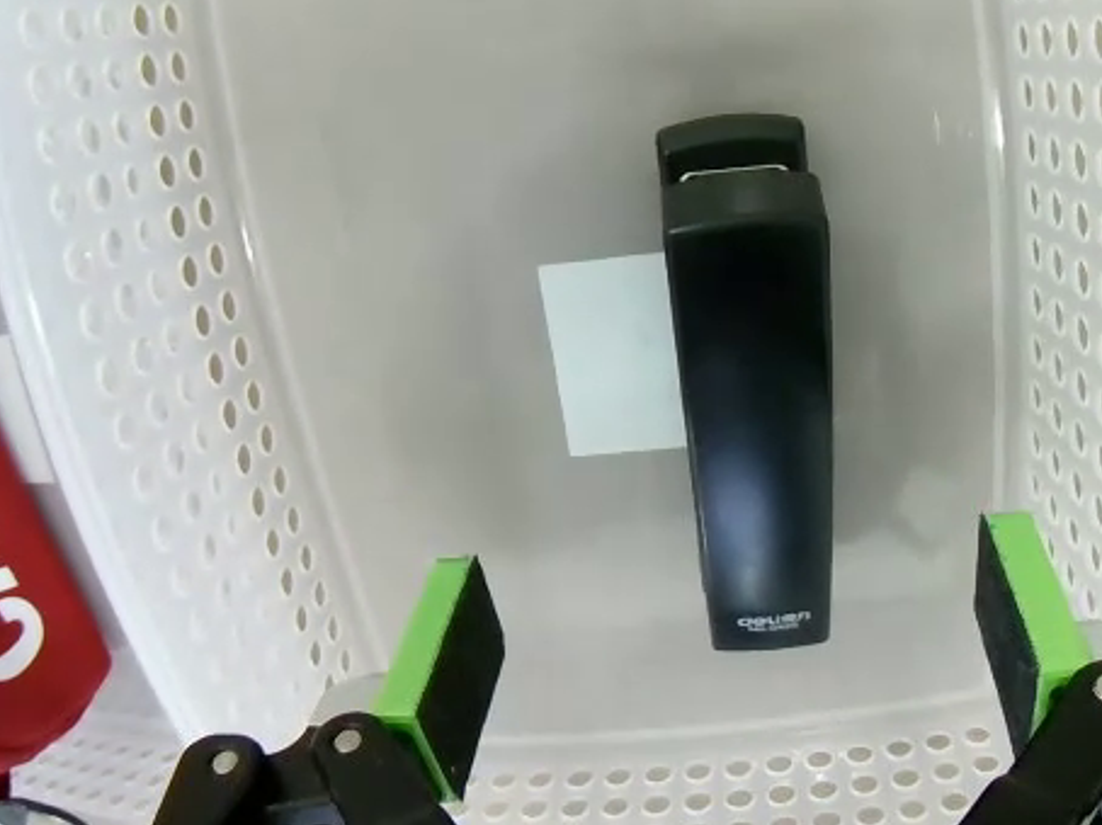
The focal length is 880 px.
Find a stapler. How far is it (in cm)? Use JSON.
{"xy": [751, 411], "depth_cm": 16.2}
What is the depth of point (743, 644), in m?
0.192
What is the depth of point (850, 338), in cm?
20.9
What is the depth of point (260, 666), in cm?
19.7
